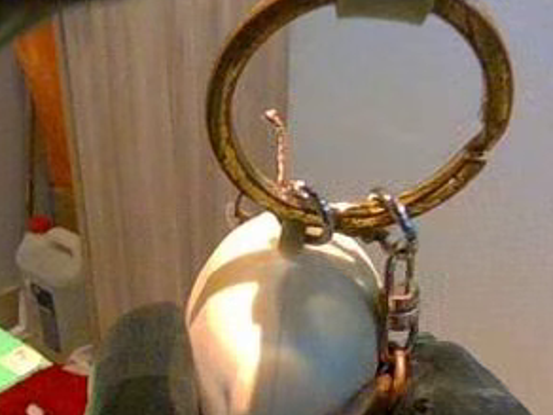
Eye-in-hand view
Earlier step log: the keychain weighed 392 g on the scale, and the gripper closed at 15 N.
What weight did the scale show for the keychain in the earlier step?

392 g

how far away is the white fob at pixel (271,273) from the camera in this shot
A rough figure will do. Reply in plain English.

Roughly 3 in from the viewpoint.

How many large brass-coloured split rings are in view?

One

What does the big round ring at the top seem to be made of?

Metal

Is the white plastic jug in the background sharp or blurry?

Blurry

